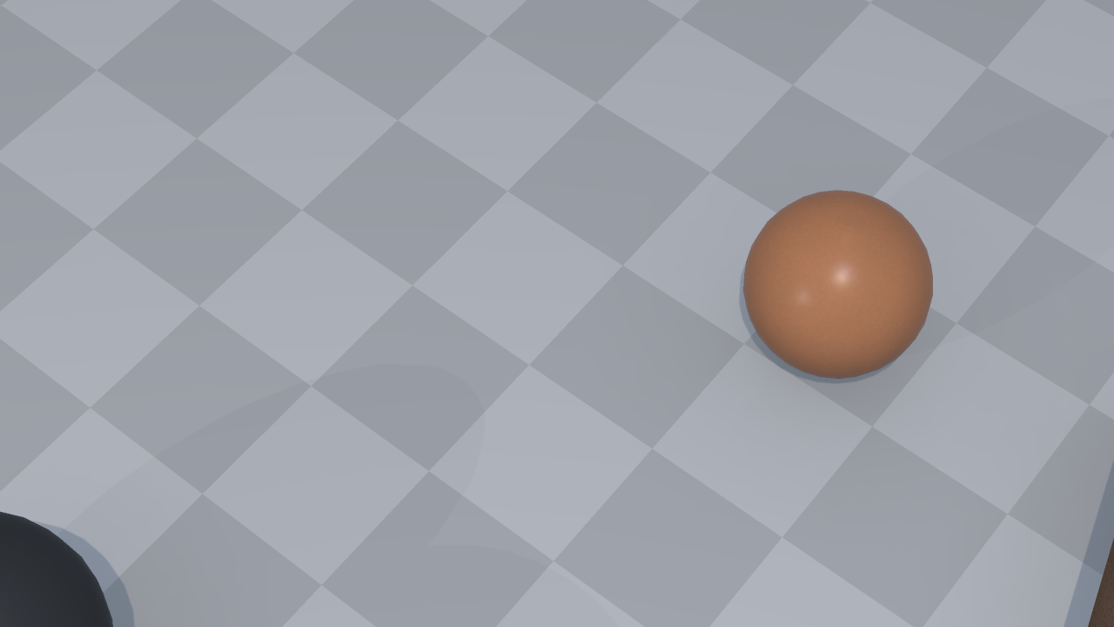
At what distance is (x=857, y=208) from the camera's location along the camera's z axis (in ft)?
1.419

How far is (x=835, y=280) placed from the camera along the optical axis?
0.425 m

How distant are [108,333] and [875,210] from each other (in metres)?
0.182

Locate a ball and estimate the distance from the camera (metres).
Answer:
(838, 284), 0.425 metres

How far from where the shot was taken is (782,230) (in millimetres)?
435

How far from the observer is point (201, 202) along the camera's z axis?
0.486 metres

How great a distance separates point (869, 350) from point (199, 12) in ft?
0.676

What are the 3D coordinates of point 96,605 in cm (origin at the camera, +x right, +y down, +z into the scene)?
(-9.1, 5.8, 38.6)

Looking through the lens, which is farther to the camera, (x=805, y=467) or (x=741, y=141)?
(x=741, y=141)

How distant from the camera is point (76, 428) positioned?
1.477ft

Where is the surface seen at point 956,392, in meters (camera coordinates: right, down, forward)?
(0.093, 0.018, 0.455)

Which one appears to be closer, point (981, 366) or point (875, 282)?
point (875, 282)

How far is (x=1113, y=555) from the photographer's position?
0.421 metres

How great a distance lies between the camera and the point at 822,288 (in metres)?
0.426

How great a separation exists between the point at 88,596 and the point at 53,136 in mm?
155

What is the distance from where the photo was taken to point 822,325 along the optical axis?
1.403 feet

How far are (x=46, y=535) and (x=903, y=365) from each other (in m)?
0.199
